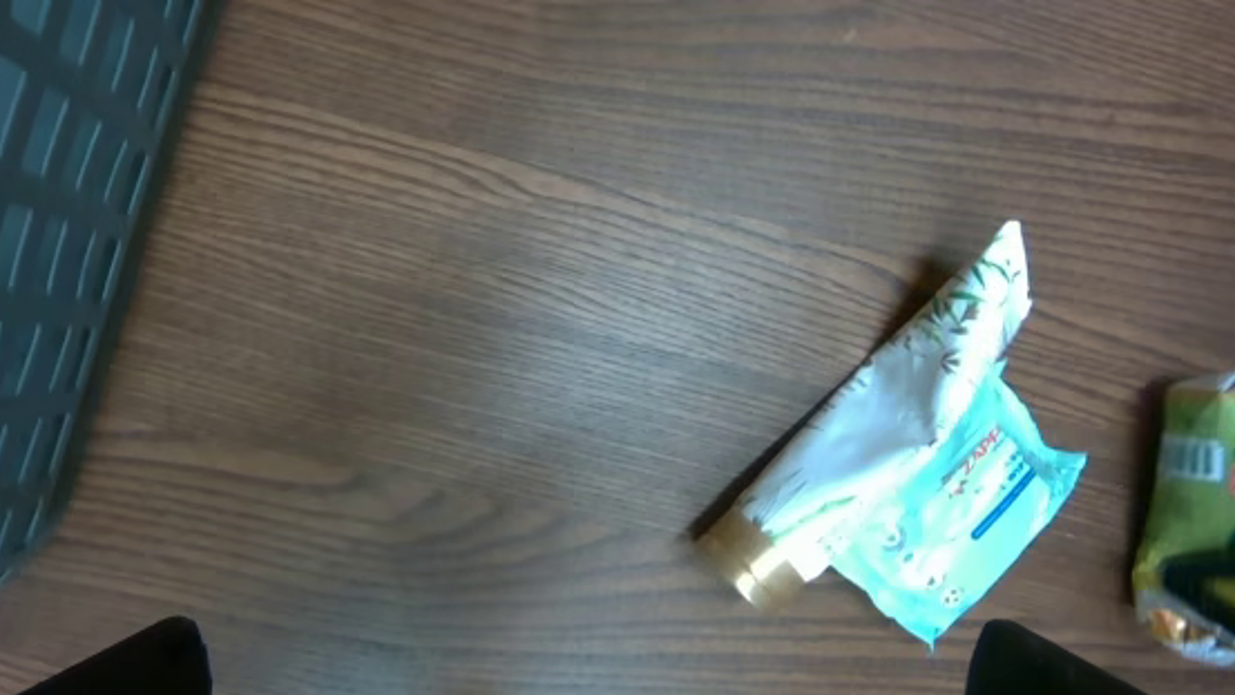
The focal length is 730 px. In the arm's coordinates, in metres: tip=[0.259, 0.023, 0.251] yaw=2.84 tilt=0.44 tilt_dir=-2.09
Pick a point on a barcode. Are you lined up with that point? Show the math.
Barcode: pixel (1191, 457)
Going straight down, the gripper lands at: (518, 460)
Error right in the picture ≈ 0.333 m
Error up in the picture ≈ 0.006 m
Picture right, in the arm's axes = (cos(yaw), sin(yaw)) = (cos(2.84), sin(2.84)) = (-0.955, 0.297)
Picture up, in the arm's axes = (-sin(yaw), cos(yaw)) = (-0.297, -0.955)
Move = error right × picture right + error up × picture up = 0.333 × (-0.955, 0.297) + 0.006 × (-0.297, -0.955) = (-0.320, 0.093) m
Target = tip + move = (0.259, 0.023) + (-0.320, 0.093) = (-0.061, 0.116) m
Length of the move = √((-0.320)² + 0.093²) = 0.333 m
Lined up (within 0.02 m)? 0.333 ≥ 0.02, so no
